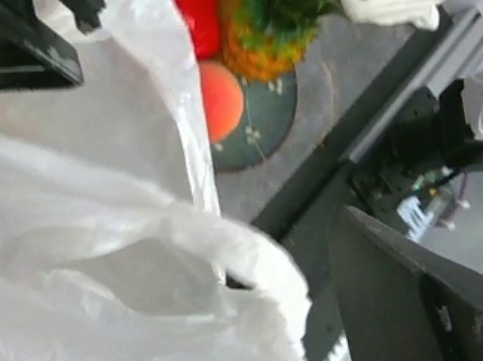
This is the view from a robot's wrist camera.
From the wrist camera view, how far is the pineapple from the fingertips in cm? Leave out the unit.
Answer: 37.7
